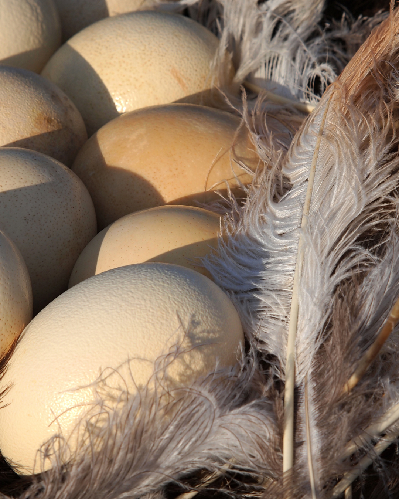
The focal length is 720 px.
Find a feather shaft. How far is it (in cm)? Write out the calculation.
Pixel: (295, 317)
Endpoints: (283, 470), (330, 95)
Size in pixels = sqrt((330 - 283)**2 + (470 - 95)**2) = 378 px
Actual size ~ 24.0 cm
Depth = focal length * actual size / size in pixels = 720 * 24.0 / 378 = 45.7 cm
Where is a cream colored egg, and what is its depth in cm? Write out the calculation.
Pixel: (163, 159)
Endpoints: (81, 177), (250, 141)
Size in pixels = sqrt((250 - 81)**2 + (177 - 141)**2) = 173 px
Actual size ~ 14.3 cm
Depth = focal length * actual size / size in pixels = 720 * 14.3 / 173 = 59.5 cm
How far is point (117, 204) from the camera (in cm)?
60.6
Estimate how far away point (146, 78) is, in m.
0.662
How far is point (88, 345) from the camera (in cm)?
44.6
